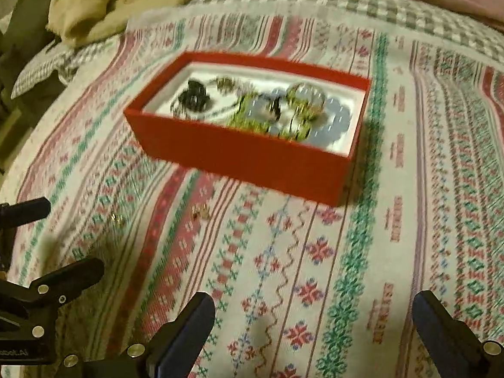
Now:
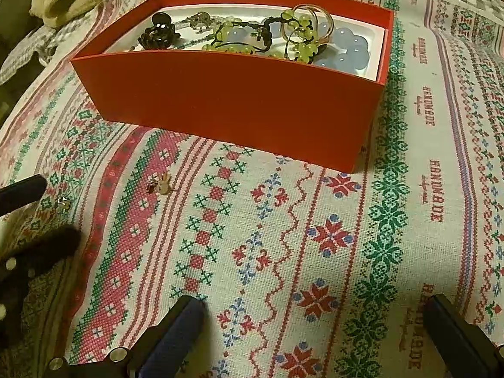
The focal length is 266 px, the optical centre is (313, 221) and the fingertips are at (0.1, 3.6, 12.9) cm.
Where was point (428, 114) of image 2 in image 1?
[398, 158]
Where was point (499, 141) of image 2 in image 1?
[457, 177]
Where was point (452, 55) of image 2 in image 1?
[428, 101]
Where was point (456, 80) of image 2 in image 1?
[427, 125]
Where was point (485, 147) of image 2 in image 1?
[443, 182]
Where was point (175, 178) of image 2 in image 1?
[213, 208]
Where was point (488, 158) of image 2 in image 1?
[444, 192]
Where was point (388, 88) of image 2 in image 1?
[369, 137]
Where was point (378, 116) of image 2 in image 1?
[359, 162]
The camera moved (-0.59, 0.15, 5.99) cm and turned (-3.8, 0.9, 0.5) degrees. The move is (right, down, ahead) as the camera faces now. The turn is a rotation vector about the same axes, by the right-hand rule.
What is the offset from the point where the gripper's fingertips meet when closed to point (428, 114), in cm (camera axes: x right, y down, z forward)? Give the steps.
Same point in image 1: (398, 158)
Lens distortion: too large to triangulate
Depth by eye: about 15.2 cm
Right of the camera: about 7.4 cm
Down from the camera: about -7.0 cm
Offset = (right, down, depth) - fingertips = (7.4, -7.0, 15.2) - (0.1, 3.6, 12.9) = (7.3, -10.6, 2.3) cm
Between the fingers? no
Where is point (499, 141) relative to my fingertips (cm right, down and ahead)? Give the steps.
Same point in image 1: (457, 177)
Lens distortion: too large to triangulate
Depth by eye: about 14.5 cm
Right of the camera: about 12.8 cm
Down from the camera: about -5.5 cm
Offset = (right, down, depth) - fingertips = (12.8, -5.5, 14.5) - (0.1, 3.6, 12.9) = (12.7, -9.1, 1.6) cm
Between the fingers? no
